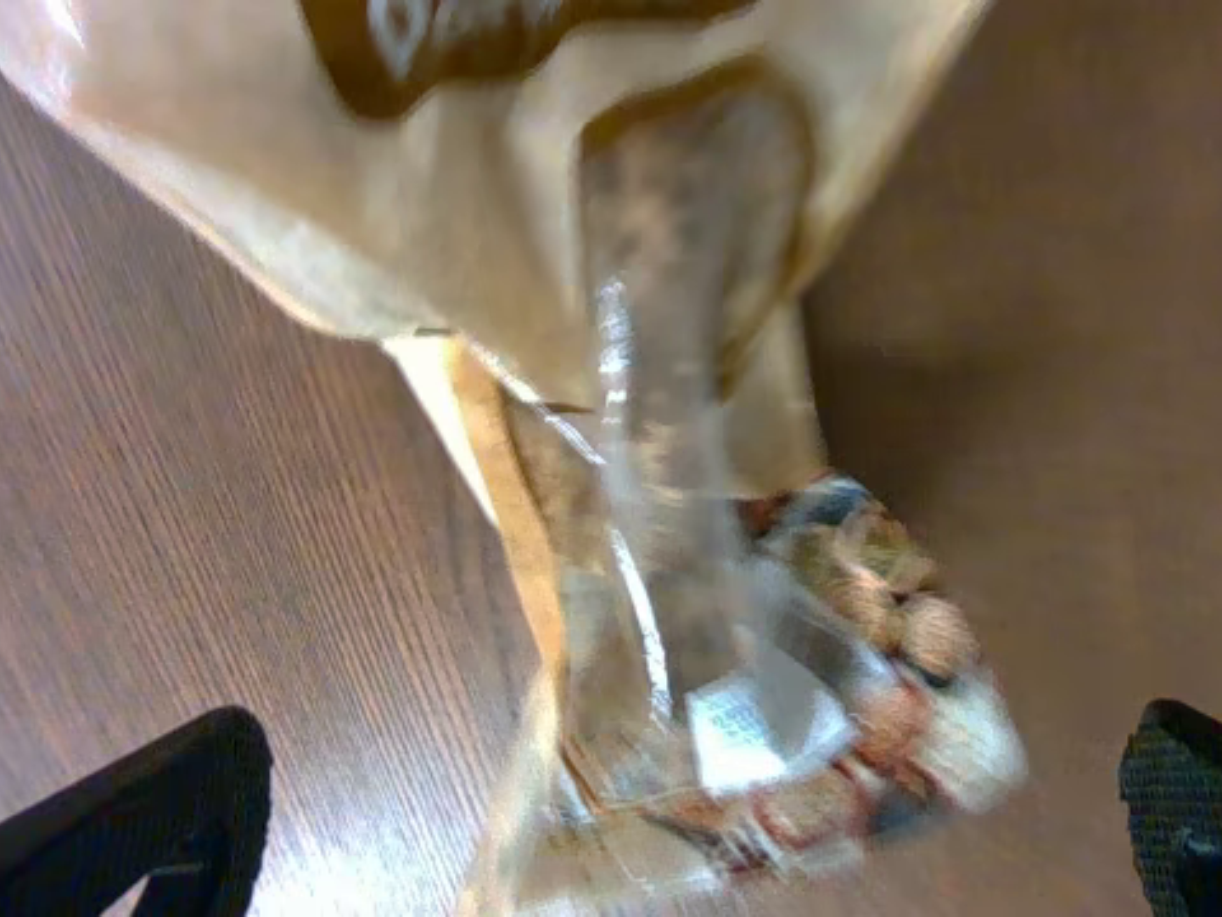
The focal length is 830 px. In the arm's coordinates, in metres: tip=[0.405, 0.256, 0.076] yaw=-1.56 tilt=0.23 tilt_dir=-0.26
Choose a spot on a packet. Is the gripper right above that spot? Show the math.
Packet: at (675, 513)
Where the gripper would land: (703, 582)
Gap right in the picture ≈ -0.005 m
Gap up in the picture ≈ 0.012 m
Picture right, in the arm's axes = (cos(yaw), sin(yaw)) = (cos(-1.56), sin(-1.56)) = (0.011, -1.000)
Picture up, in the arm's axes = (-sin(yaw), cos(yaw)) = (1.000, 0.011)
Move = gap right · picture right + gap up · picture up = -0.005 · (0.011, -1.000) + 0.012 · (1.000, 0.011) = (0.012, 0.005) m
Goal = tip + move = (0.405, 0.256) + (0.012, 0.005) = (0.417, 0.261) m
Distance to move = √(0.012² + 0.005²) = 0.013 m
Lined up (within 0.02 m)? 0.013 < 0.02, so yes
